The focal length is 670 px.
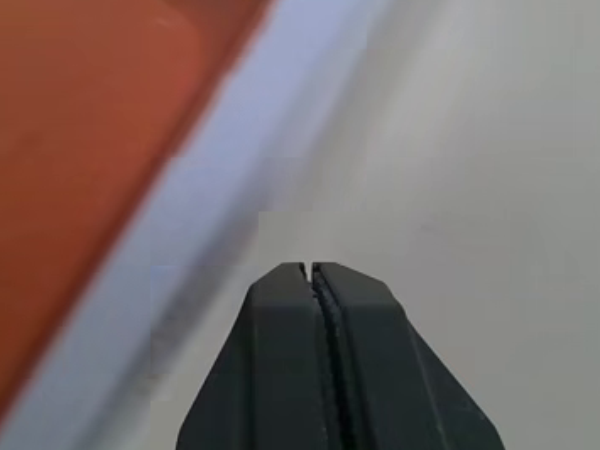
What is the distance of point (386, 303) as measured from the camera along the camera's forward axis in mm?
80

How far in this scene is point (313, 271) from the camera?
9.1cm

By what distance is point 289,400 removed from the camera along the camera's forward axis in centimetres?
6.5

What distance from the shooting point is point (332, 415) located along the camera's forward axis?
0.068m

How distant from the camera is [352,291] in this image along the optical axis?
82mm

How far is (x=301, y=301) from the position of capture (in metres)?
0.080

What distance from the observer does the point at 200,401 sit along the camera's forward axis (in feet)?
0.226

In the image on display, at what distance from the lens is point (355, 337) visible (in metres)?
0.073
